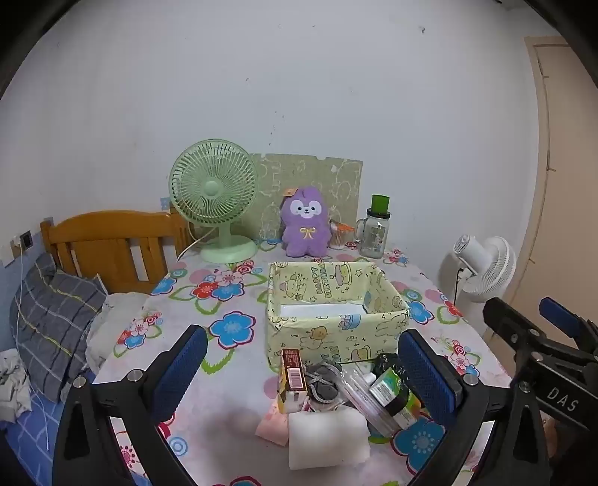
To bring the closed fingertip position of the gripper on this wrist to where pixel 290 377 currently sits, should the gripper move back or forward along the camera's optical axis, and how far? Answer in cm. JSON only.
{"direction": "forward", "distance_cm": 10.0}

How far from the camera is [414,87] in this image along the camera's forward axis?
0.563 m

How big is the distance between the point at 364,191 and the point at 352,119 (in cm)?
24.9

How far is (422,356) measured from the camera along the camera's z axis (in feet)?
0.263

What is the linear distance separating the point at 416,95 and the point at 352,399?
89.2cm

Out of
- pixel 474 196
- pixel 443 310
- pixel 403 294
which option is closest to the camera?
pixel 443 310

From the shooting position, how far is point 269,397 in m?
0.263

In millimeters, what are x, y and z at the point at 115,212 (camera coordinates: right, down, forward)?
(-689, -181, 631)

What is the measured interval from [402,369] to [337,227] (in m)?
0.490

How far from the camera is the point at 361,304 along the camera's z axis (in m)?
0.441

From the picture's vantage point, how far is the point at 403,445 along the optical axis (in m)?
0.191

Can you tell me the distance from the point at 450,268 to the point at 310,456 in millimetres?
999

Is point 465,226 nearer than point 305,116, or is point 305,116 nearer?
point 305,116

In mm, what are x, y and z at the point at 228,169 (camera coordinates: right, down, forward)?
(-162, -203, 464)

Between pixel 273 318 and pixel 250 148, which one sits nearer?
pixel 273 318

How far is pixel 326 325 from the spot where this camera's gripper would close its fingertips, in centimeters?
14.9

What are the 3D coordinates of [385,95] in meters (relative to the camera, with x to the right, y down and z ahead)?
(0.278, -0.550, 0.582)

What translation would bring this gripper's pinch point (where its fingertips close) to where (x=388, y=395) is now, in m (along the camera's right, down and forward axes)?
(0.099, 0.117, 0.085)

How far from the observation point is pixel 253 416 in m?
0.233

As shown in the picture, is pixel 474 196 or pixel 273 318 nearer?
pixel 273 318

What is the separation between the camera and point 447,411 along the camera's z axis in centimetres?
5.4

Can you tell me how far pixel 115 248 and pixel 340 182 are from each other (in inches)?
34.86

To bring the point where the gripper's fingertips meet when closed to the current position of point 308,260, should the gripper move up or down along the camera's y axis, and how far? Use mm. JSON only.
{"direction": "up", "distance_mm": 36}

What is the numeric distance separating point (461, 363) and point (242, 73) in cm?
91.7

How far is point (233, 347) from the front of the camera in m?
0.338

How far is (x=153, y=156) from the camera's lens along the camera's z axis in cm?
59.8

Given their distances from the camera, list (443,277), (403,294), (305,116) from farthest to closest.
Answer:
(443,277) → (305,116) → (403,294)
